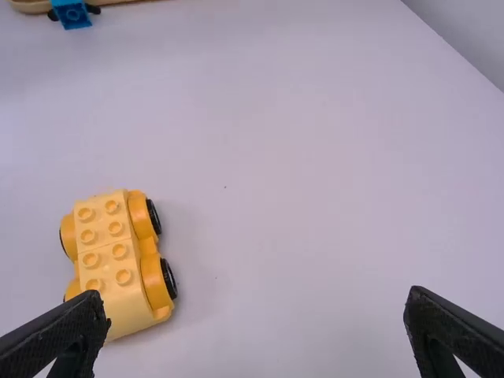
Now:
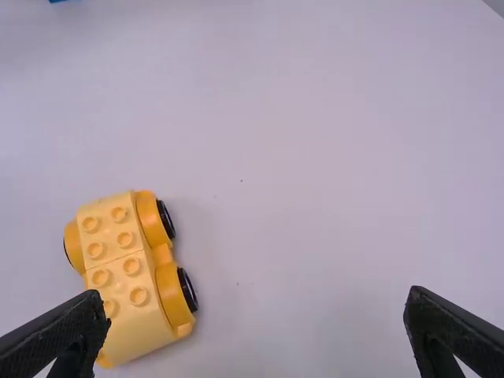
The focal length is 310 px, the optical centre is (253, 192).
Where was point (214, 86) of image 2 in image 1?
[205, 104]
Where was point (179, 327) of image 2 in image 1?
[158, 310]
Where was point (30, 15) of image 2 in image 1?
[45, 38]
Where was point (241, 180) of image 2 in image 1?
[224, 186]
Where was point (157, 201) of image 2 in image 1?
[147, 199]
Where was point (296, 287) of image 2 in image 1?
[269, 282]
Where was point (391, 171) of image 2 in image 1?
[361, 182]
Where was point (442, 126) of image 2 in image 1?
[408, 145]
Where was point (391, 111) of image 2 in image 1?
[363, 131]
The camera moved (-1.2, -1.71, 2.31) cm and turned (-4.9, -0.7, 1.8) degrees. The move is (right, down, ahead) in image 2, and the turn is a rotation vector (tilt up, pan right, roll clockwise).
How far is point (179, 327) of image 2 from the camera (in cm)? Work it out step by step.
In image 1: (158, 310)
Lens distortion: small
Corrected for the turn = (158, 310) rotated by (4.9, 0.7, -1.8) degrees = (168, 283)
Parallax in y = 283 - 327 = -44 px
Pixels from centre = 283 - 192 = 91 px
Depth = (focal length · move down - pixels from centre · move ahead) / parallax = (310 · (-1.71) - 91 · 2.31) / (-44) = (-530.1 - 210.21) / (-44) = -740.31 / (-44) = 16.8 cm
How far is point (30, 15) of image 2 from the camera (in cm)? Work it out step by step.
In image 1: (45, 38)
Lens distortion: small
Corrected for the turn = (45, 38) rotated by (4.9, 0.7, -1.8) degrees = (36, 12)
Parallax in x = 36 - 30 = 6 px, too small to triangulate
Depth by eye ≈ 31.6 cm
